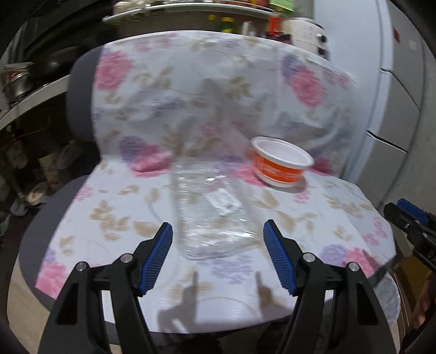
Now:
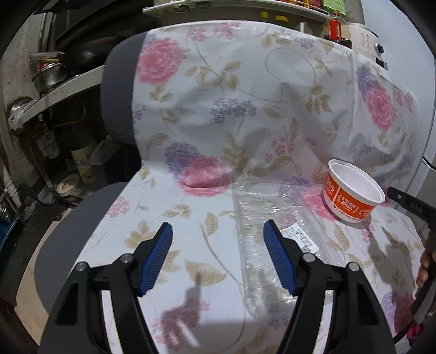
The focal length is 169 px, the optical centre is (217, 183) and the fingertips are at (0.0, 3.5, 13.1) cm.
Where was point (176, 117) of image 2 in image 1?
[126, 115]
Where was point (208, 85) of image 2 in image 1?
[148, 88]
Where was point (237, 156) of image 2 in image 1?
[174, 142]
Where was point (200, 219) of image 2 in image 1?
[146, 192]
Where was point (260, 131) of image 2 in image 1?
[190, 119]
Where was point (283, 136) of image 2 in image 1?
[210, 121]
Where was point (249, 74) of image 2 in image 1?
[179, 76]
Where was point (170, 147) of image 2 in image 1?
[122, 140]
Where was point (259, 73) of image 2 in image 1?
[187, 74]
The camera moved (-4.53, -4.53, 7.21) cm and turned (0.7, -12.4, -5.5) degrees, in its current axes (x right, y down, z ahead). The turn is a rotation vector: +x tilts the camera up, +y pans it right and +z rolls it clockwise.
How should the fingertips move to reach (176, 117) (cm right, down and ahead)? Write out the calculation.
In image 1: (126, 115)
Lens distortion: too large to triangulate
Depth by eye ≈ 28.5 cm
Right of the camera ≈ -7.5 cm
Down from the camera ≈ -12.2 cm
From the fingertips = (right, down, depth) - fingertips = (-7.5, -12.2, 28.5) - (0.0, 3.5, 13.1) = (-7.5, -15.7, 15.4) cm
Is that point where the fingertips would close? no
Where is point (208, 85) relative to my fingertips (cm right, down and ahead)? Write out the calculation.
In image 1: (148, 88)
Lens distortion: too large to triangulate
Depth by eye ≈ 25.2 cm
Right of the camera ≈ -1.5 cm
Down from the camera ≈ -16.7 cm
From the fingertips = (right, down, depth) - fingertips = (-1.5, -16.7, 25.2) - (0.0, 3.5, 13.1) = (-1.5, -20.2, 12.1) cm
Is that point where the fingertips would close? no
